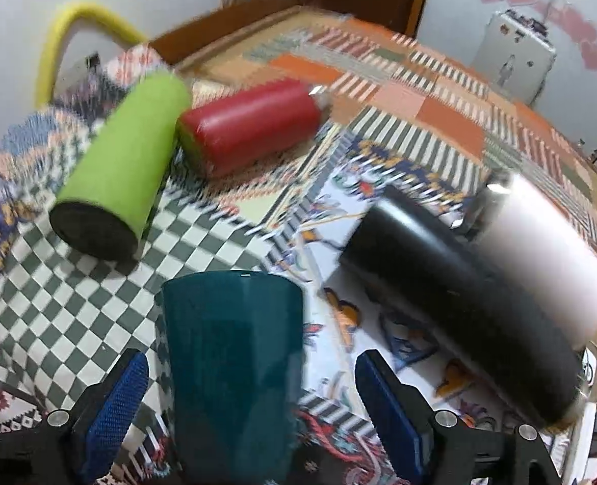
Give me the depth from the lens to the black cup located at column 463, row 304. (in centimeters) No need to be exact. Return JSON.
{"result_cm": 15}
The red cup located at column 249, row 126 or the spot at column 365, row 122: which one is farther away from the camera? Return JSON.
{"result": "spot at column 365, row 122"}
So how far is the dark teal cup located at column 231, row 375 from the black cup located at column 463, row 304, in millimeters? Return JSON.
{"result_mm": 120}
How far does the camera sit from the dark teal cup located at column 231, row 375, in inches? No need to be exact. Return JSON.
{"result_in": 4}
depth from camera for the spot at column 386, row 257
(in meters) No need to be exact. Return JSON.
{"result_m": 0.16}
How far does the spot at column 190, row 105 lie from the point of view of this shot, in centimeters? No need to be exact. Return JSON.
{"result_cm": 26}
